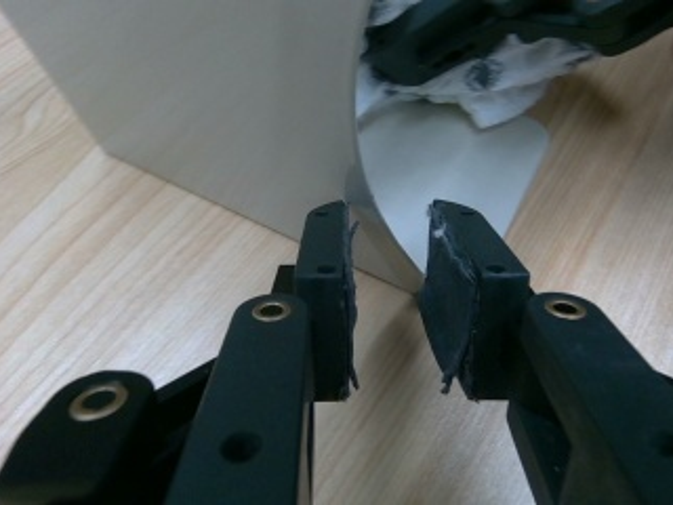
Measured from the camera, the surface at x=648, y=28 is 11 centimeters away.
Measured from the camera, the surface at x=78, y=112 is 15 centimeters away.
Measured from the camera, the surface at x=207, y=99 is 10 centimeters away.
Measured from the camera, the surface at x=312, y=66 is 8 centimeters away.
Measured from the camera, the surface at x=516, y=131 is 16 centimeters away.
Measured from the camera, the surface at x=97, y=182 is 16 centimeters away.
